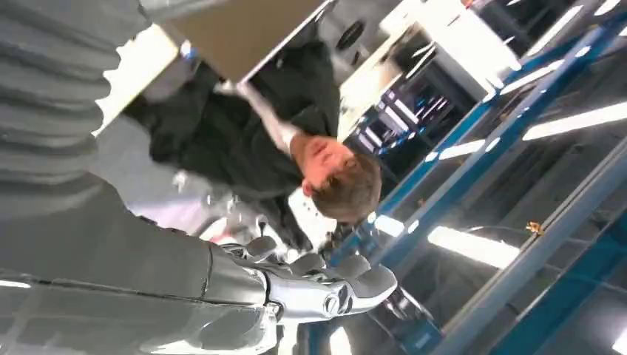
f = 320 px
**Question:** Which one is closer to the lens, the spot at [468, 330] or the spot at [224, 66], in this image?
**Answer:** the spot at [224, 66]

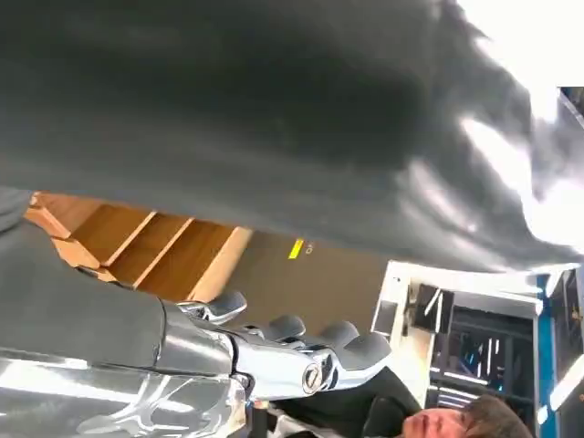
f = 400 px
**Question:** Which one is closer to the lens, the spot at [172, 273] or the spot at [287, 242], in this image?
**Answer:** the spot at [172, 273]

